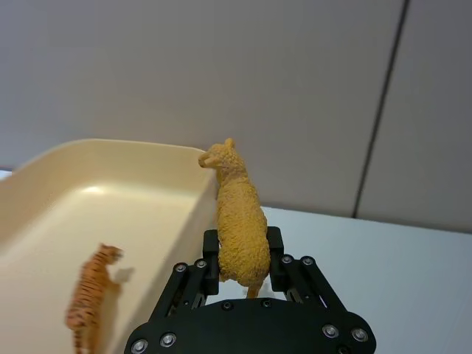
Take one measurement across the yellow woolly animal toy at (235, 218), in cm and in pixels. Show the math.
Physical span: about 2.7 cm
Endpoints: (217, 222), (263, 213)
Span in the image = sqrt((263 - 217)^2 + (222 - 213)^2) = 47 px
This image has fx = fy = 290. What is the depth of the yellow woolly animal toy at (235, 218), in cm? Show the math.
Distance from the camera = focal length * physical span / span in the image = 290 * 2.7 / 47 = 16.7 cm
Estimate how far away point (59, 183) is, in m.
0.413
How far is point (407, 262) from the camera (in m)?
0.318
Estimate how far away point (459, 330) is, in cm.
25.5
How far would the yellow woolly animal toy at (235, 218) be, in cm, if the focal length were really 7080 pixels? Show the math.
Distance from the camera = focal length * physical span / span in the image = 7080 * 2.7 / 47 = 406.7 cm
